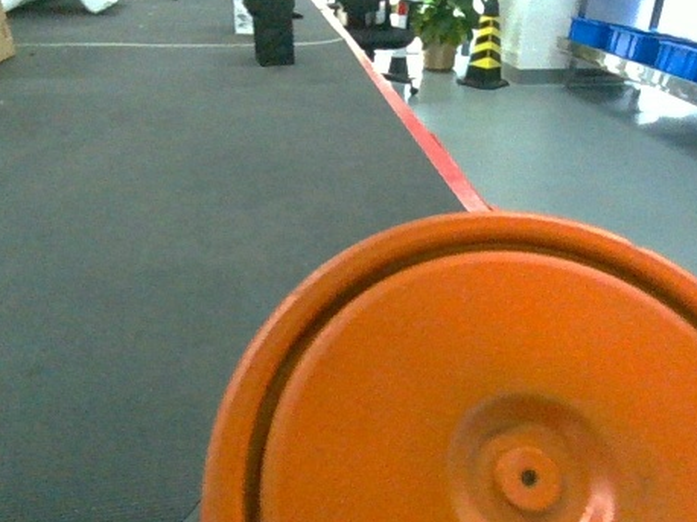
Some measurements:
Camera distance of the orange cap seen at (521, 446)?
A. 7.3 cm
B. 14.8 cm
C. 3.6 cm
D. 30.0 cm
A. 7.3 cm
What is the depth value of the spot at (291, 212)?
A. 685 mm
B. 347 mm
A. 685 mm
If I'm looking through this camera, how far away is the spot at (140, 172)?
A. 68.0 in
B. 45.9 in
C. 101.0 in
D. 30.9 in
D. 30.9 in
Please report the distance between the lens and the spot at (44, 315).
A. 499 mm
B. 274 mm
A. 499 mm
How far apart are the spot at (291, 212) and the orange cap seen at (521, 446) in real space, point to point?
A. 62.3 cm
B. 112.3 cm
A. 62.3 cm
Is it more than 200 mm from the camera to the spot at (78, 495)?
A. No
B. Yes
B. Yes
